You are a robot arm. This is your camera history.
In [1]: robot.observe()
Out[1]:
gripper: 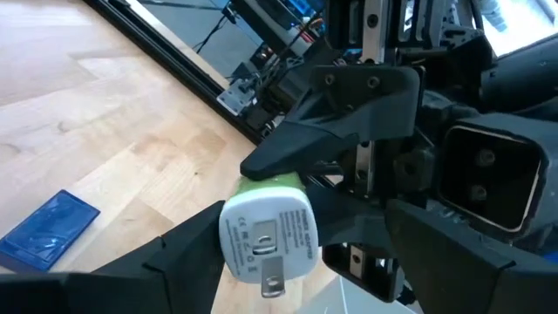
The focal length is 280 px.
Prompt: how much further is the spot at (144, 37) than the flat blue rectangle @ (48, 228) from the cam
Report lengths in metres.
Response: Around 0.306 metres, I think.

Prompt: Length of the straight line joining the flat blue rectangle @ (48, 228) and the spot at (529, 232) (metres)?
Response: Best guess: 0.288 metres.

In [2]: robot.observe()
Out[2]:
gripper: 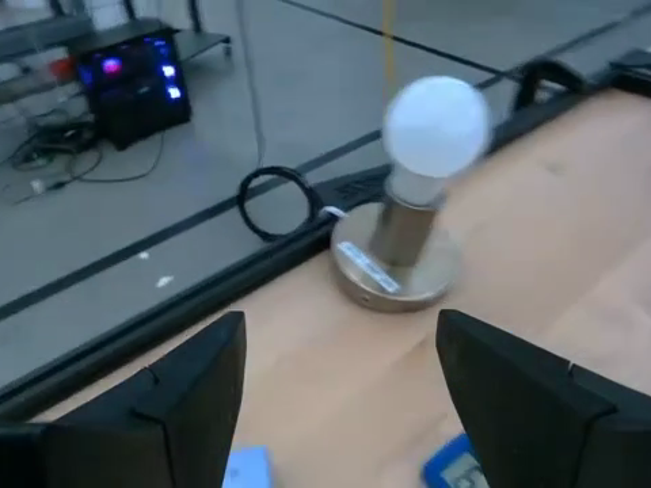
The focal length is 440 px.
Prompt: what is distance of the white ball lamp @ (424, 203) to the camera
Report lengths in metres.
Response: I'd estimate 0.287 metres.

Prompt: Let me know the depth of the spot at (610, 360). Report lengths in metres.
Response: Looks like 0.295 metres.

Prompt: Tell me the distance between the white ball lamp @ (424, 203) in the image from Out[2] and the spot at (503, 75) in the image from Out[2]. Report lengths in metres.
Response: 2.788 metres

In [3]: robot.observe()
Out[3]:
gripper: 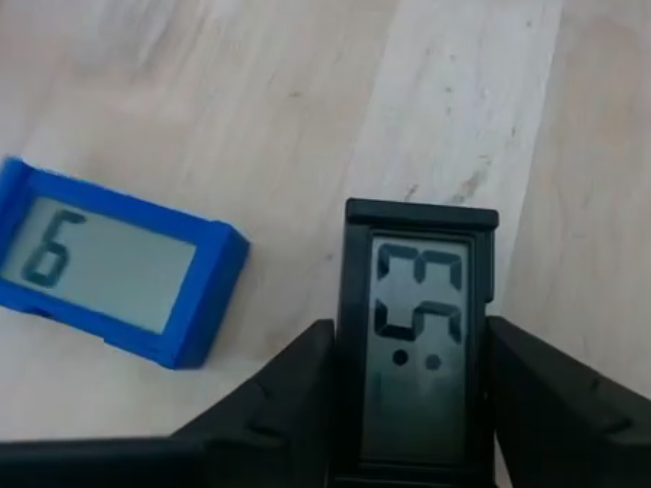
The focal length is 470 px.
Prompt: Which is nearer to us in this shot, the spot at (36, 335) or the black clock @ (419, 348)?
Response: The nearer one is the black clock @ (419, 348).

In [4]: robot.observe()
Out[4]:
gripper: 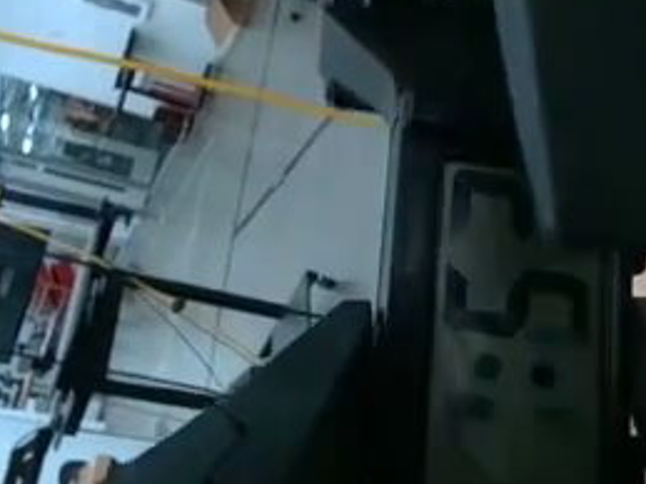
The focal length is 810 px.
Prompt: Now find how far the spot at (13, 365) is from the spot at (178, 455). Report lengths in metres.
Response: Somewhere around 3.342 metres.

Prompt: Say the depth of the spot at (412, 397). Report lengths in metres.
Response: 0.099 metres from the camera.

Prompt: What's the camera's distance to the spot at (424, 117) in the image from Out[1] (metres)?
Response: Its depth is about 0.142 metres.

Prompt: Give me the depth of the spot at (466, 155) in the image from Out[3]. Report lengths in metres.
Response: That's 0.111 metres.

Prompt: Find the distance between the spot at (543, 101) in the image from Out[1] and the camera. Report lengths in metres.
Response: 0.153 metres, roughly.

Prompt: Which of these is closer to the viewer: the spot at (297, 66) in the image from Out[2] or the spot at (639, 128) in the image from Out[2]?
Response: The spot at (639, 128) in the image from Out[2] is in front.

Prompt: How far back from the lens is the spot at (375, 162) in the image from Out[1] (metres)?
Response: The camera is 0.152 metres from the spot at (375, 162) in the image from Out[1].

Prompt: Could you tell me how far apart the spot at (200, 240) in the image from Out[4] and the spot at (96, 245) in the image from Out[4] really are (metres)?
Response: The distance is about 1.601 metres.

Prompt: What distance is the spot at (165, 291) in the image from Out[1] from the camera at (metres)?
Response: The spot at (165, 291) in the image from Out[1] sits about 0.059 metres away.

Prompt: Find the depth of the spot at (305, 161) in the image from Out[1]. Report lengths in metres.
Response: Roughly 0.112 metres from the viewpoint.

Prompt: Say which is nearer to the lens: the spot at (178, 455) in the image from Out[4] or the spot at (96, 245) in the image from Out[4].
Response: That would be the spot at (178, 455) in the image from Out[4].

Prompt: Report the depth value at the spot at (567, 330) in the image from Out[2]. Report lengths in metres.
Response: I'd estimate 0.314 metres.

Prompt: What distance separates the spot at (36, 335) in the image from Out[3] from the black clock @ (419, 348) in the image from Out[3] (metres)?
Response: I'd say 0.091 metres.

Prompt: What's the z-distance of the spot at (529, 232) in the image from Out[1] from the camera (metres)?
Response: It's about 0.119 metres away.

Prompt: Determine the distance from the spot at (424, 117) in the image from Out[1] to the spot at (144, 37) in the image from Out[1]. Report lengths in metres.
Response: Straight line: 0.528 metres.

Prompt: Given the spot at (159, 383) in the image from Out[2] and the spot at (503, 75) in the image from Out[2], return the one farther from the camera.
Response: The spot at (503, 75) in the image from Out[2], it's more distant.

